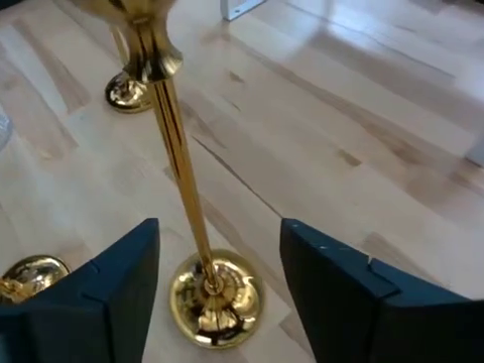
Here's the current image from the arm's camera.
the tall brass holder located at (x=216, y=283) up/down from approach axis (gripper frame): Down by 8.1 centimetres.
remaining stroke from the gripper tips to the tall brass holder located at (x=216, y=283): 7.8 centimetres.
